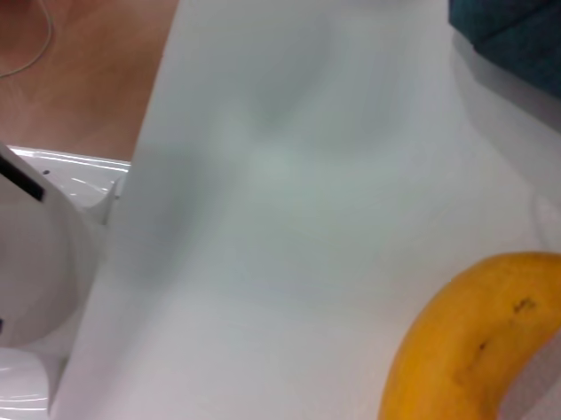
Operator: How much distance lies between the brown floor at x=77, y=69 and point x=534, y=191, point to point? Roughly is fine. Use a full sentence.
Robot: The segment joining the brown floor at x=77, y=69 and point x=534, y=191 has a length of 125 centimetres.
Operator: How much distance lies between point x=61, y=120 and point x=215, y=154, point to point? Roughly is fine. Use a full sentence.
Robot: The segment joining point x=61, y=120 and point x=215, y=154 has a length of 112 centimetres.
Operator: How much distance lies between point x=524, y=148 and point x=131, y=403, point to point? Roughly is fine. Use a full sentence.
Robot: The segment joining point x=524, y=148 and point x=131, y=403 has a length of 19 centimetres.
